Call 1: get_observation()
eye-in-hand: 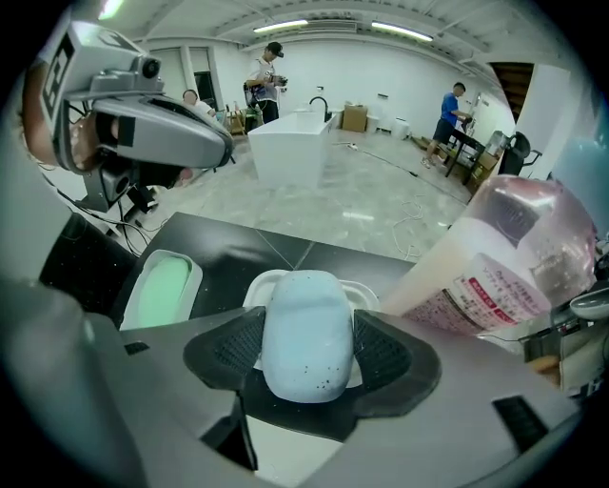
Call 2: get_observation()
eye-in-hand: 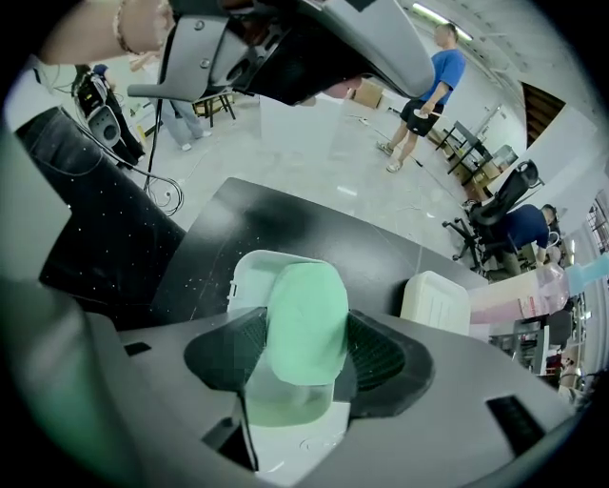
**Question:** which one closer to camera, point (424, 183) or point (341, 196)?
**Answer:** point (341, 196)

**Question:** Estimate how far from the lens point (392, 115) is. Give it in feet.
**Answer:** 9.1 feet

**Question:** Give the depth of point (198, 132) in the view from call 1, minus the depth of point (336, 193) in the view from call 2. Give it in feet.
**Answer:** -3.7 feet

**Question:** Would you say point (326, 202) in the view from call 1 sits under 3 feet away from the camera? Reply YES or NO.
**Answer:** NO

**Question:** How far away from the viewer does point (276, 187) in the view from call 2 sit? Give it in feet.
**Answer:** 3.7 feet

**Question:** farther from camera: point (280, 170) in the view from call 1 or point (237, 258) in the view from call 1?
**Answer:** point (280, 170) in the view from call 1

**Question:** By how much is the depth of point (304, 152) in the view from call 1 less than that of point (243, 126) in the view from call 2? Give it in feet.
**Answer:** 0.8 feet

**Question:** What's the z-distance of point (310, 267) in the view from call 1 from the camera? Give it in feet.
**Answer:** 0.5 feet

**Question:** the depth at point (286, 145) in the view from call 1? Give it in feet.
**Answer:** 4.0 feet

